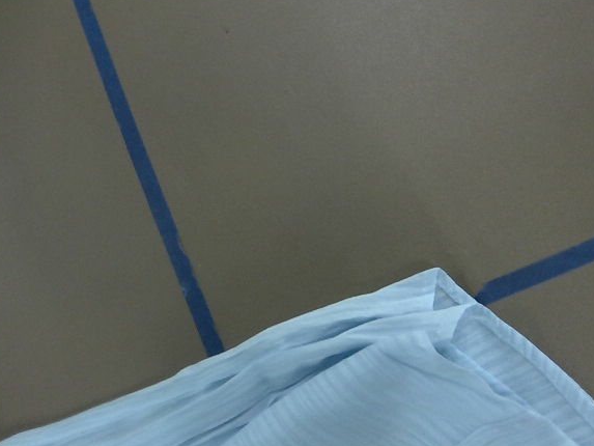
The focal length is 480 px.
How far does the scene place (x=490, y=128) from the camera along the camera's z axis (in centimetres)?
23.6

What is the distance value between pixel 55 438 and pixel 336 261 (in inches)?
6.86

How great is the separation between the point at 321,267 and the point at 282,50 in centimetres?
11.9

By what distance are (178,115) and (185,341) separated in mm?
122

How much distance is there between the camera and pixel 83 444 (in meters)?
0.251

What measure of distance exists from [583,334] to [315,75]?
0.592ft

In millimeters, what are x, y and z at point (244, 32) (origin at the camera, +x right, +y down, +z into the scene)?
(-29, -105, 264)

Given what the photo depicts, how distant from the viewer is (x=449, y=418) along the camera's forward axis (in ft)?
0.716

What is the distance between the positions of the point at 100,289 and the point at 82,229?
0.116 feet

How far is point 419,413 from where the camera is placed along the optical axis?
22.0cm

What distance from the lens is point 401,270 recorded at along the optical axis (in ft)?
0.773

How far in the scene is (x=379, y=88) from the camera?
0.816ft

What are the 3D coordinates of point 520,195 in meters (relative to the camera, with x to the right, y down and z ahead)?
(0.108, -0.013, 0.230)

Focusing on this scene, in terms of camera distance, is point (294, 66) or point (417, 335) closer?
point (417, 335)

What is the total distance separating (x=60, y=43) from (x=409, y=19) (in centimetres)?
20.2

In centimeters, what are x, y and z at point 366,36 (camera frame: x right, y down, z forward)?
(3.7, -9.9, 25.3)

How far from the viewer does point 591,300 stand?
21.7 cm

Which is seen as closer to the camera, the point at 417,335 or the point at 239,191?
the point at 417,335

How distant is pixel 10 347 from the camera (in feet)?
0.874

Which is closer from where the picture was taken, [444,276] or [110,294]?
[444,276]

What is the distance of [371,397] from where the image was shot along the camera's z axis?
223mm
